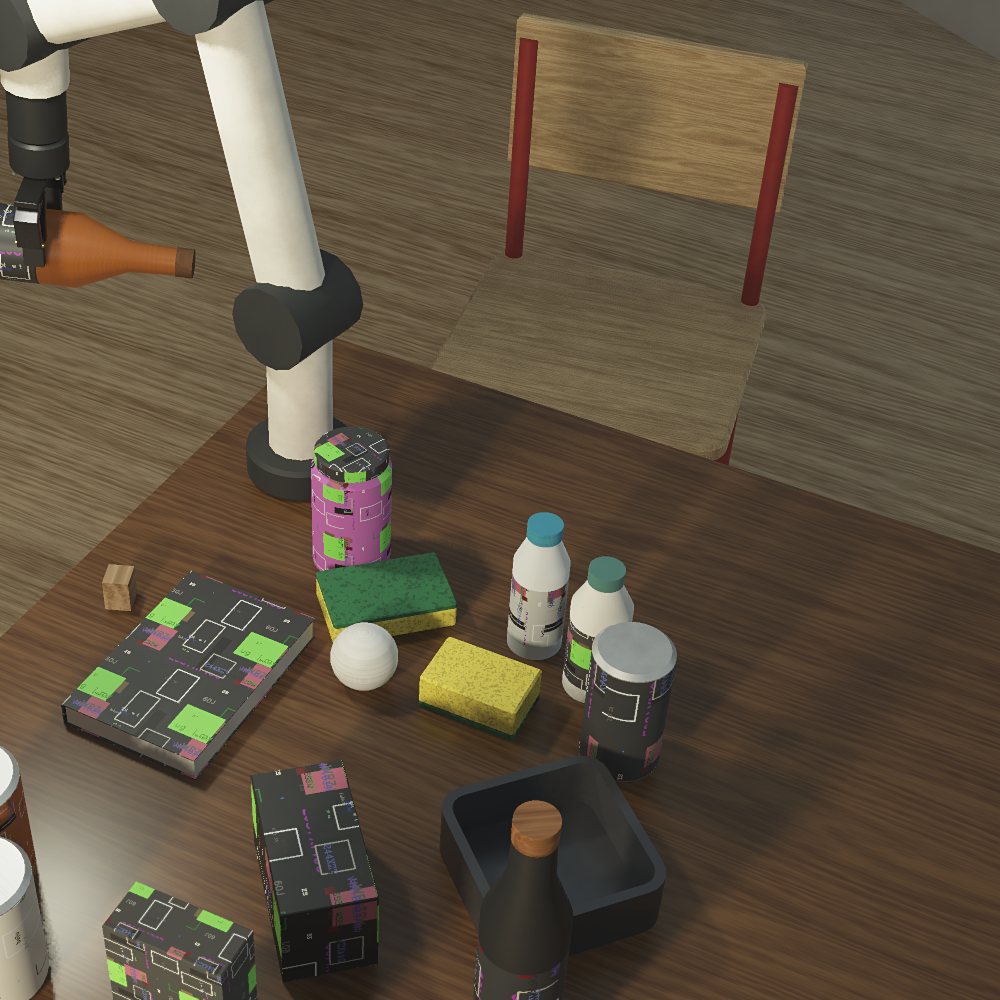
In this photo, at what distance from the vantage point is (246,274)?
11.137 feet

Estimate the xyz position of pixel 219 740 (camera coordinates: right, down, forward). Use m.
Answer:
(-0.225, 0.193, 1.331)

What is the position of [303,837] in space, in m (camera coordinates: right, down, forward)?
(-0.139, 0.239, 1.175)

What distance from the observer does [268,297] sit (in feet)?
4.77

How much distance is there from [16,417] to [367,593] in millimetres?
1720

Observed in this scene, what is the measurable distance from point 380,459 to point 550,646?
21.8 centimetres

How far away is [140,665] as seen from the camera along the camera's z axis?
1.37 metres

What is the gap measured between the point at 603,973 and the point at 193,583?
507 millimetres

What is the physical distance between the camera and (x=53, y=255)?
1644 mm

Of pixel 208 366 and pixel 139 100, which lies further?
pixel 139 100

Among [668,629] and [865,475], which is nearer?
[668,629]

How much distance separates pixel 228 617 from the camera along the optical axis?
1422 mm

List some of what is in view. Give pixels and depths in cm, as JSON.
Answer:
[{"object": "tray", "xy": [590, 847], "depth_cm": 127.7}, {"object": "book", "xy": [189, 674], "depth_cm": 136.7}]

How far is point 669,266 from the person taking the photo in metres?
3.52

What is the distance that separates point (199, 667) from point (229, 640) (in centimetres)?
3.9

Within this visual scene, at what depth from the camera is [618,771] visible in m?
1.32

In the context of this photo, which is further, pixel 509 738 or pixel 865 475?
pixel 865 475

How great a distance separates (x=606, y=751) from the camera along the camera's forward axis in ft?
4.30
